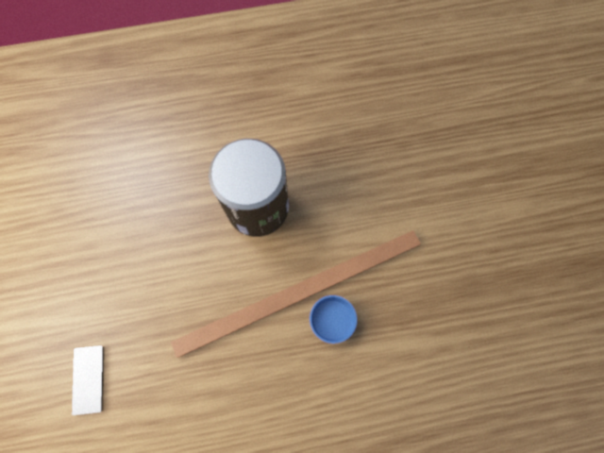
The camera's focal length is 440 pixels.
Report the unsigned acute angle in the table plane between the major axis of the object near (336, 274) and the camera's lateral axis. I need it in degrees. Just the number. 25
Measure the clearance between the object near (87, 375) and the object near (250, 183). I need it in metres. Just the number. 0.19
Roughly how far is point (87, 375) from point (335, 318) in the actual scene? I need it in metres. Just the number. 0.27
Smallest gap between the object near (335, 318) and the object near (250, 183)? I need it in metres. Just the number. 0.09
